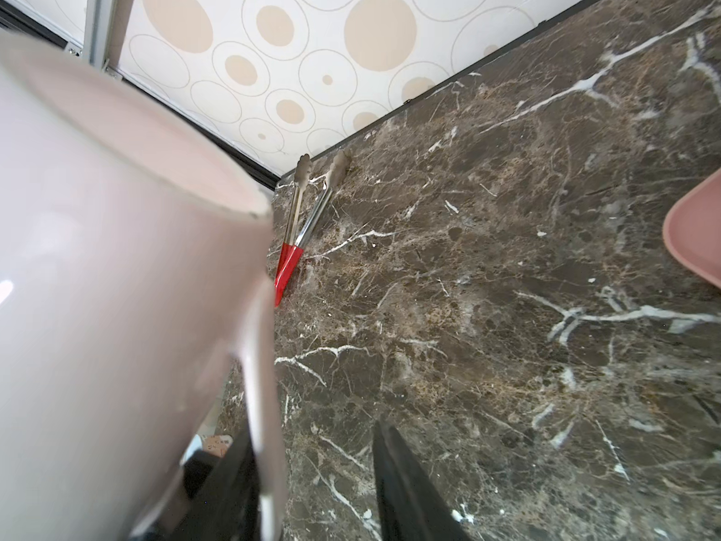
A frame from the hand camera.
**In this picture, how far from the camera is the handle at <263, 396> in centimetres? Roughly is fine. Number only.**
8

**Check: the handle at <263, 396> lies to the left of the end effector?**
yes

